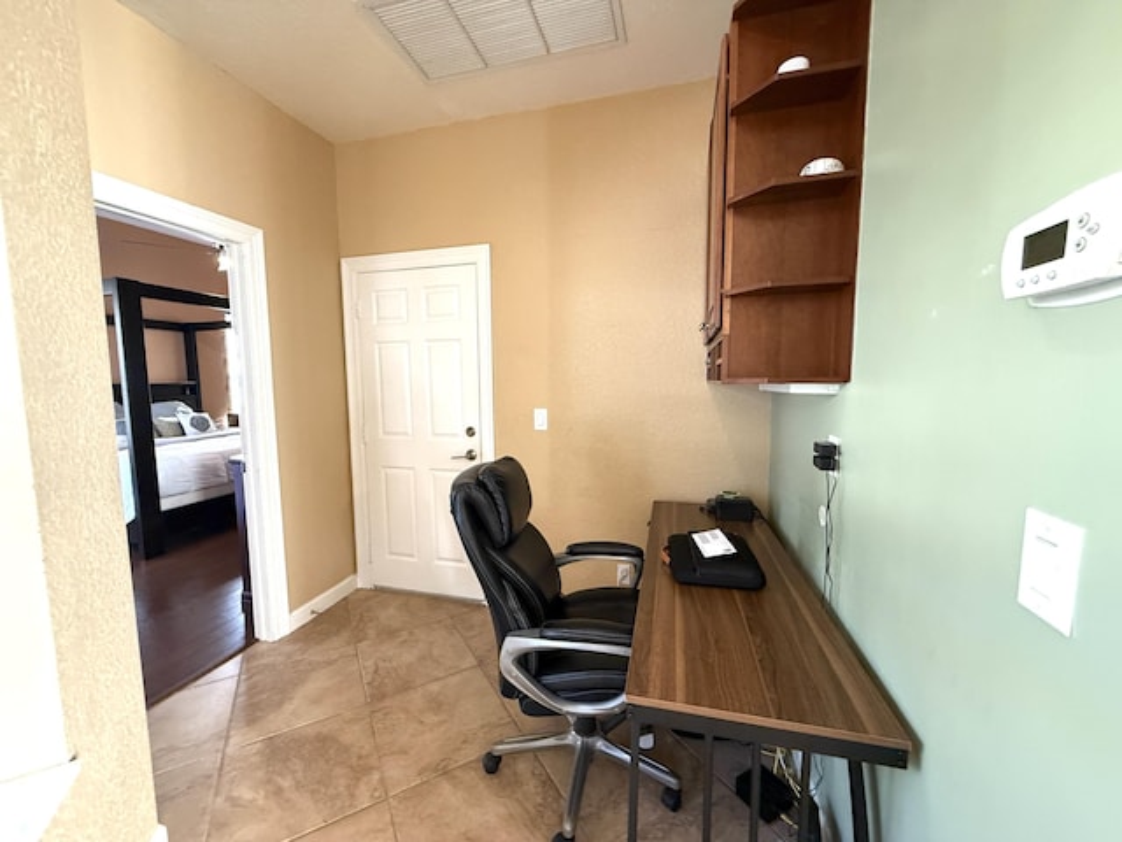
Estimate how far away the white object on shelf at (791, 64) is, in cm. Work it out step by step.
Edge pixels: (776, 69), (810, 63)
True size ≈ 9.0 cm
Apparent size = √((810 - 776)² + (69 - 63)²) = 35 px
Focal length ≈ 450 px
Depth = focal length × true size / apparent size = 450 × 9.0 / 35 = 115.7 cm
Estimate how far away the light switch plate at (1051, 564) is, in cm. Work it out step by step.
Edge pixels: (1060, 518), (1045, 623)
True size ≈ 13.1 cm
Apparent size = √((1060 - 1045)² + (623 - 518)²) = 106 px
Depth = focal length × true size / apparent size = 450 × 13.1 / 106 = 55.6 cm
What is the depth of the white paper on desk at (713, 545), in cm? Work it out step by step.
Edge pixels: (690, 534), (737, 551)
True size ≈ 17.9 cm
Apparent size = √((737 - 690)² + (551 - 534)²) = 50 px
Depth = focal length × true size / apparent size = 450 × 17.9 / 50 = 161.1 cm
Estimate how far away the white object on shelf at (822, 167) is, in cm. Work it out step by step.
Edge pixels: (799, 171), (845, 166)
True size ≈ 12.2 cm
Apparent size = √((845 - 799)² + (171 - 166)²) = 46 px
Depth = focal length × true size / apparent size = 450 × 12.2 / 46 = 119.3 cm
